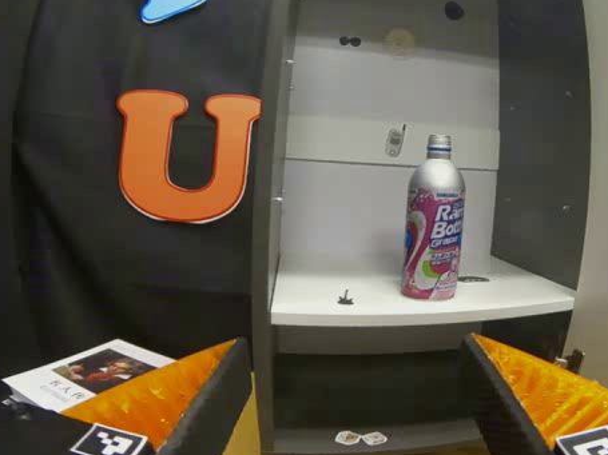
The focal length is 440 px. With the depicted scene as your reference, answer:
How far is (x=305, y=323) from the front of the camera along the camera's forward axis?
1.198ft

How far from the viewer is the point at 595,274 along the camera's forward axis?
369mm

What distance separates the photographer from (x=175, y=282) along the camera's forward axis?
31.68 inches

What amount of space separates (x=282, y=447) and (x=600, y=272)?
1.291 ft

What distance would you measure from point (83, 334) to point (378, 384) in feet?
2.10

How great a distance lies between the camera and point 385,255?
0.63 m

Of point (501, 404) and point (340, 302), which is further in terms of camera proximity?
point (340, 302)

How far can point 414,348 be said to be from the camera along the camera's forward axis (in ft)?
2.11

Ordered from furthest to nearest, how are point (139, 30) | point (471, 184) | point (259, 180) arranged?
1. point (139, 30)
2. point (471, 184)
3. point (259, 180)

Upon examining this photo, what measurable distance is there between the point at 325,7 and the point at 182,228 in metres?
0.52

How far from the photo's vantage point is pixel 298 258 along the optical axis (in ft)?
2.02

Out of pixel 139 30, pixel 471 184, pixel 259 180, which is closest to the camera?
pixel 259 180

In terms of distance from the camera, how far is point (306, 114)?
59.7 centimetres

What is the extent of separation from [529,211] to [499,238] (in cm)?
9.8

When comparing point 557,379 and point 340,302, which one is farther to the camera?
point 340,302

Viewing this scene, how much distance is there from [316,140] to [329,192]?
0.09 m

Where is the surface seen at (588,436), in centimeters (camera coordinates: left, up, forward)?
(-6.0, -5.9, 7.0)

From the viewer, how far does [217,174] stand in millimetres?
789

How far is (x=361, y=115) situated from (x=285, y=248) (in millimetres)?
250

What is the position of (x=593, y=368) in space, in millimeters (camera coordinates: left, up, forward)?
(-292, -187, 355)

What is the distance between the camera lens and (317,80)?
23.30 inches

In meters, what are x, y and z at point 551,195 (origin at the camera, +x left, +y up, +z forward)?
(-0.307, 0.036, 0.469)
